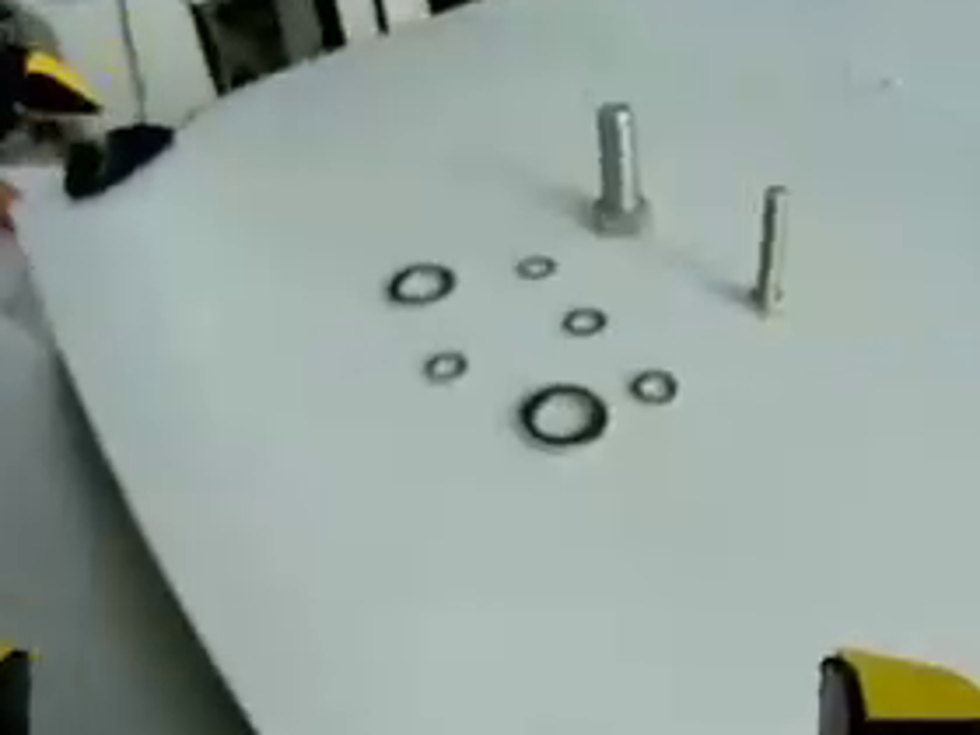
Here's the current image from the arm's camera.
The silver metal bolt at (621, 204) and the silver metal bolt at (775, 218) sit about 97 millimetres from each other.
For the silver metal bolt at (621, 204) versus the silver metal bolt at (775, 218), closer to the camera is the silver metal bolt at (775, 218).
